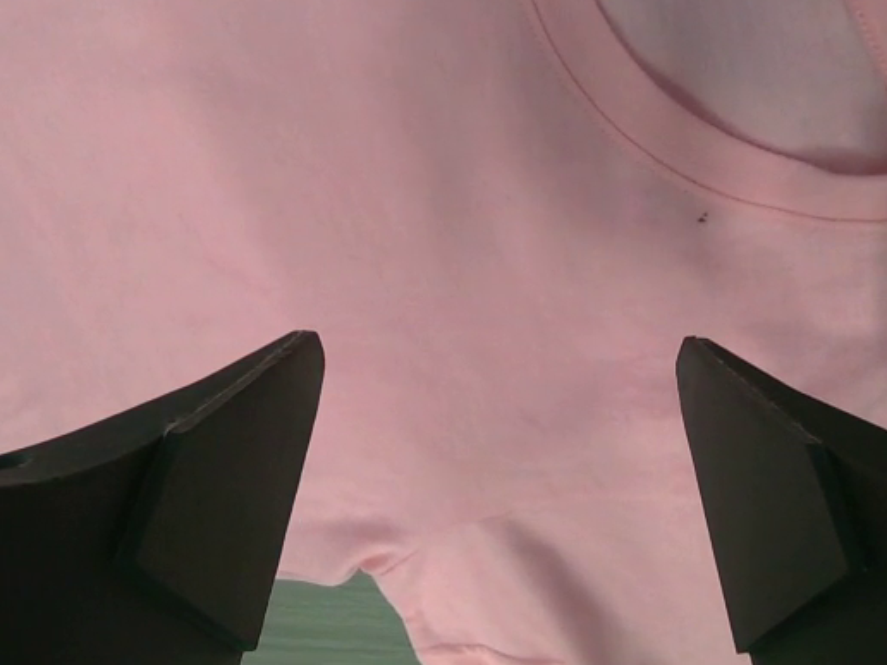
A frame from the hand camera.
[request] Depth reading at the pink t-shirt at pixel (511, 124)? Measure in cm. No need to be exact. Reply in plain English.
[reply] Roughly 19 centimeters from the viewpoint.
